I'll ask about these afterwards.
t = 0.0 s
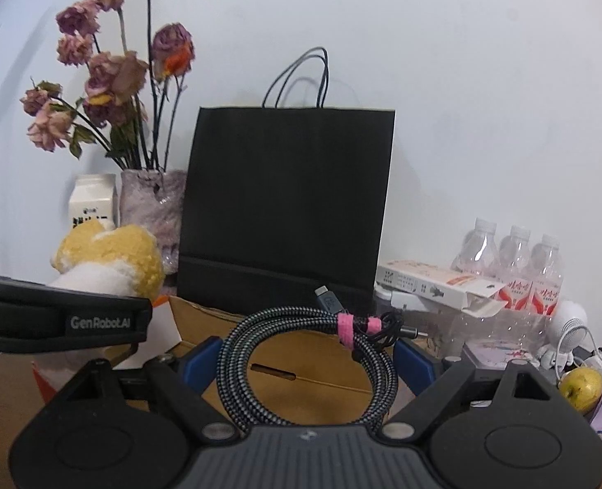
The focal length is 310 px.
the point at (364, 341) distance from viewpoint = 142 millimeters.
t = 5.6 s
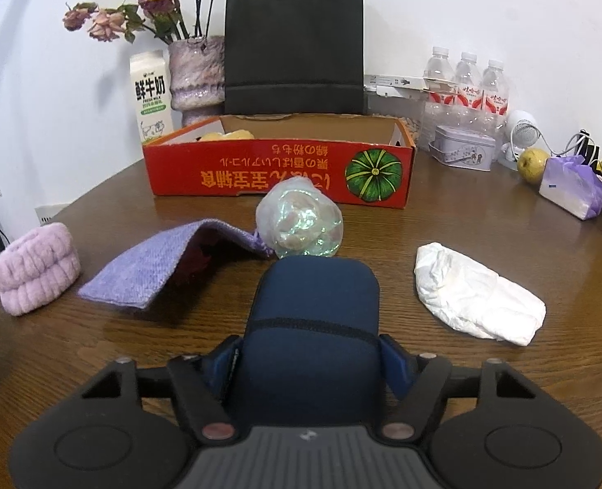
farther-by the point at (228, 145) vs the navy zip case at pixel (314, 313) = 185 millimeters.
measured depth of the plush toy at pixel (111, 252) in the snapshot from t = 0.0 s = 166 millimeters.
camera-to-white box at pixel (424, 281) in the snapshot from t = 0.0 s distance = 315 millimeters.
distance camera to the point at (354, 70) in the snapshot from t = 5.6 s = 450 millimeters.
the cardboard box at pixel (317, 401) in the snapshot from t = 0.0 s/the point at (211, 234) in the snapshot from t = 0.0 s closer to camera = The cardboard box at pixel (317, 401) in the snapshot from t = 0.0 s.
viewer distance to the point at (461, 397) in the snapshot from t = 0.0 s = 69 millimeters.
